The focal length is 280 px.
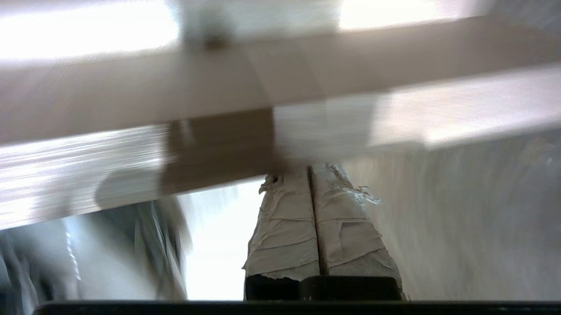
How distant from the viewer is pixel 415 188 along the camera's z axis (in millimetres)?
401

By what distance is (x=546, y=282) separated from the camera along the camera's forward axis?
257mm

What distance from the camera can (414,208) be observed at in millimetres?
412
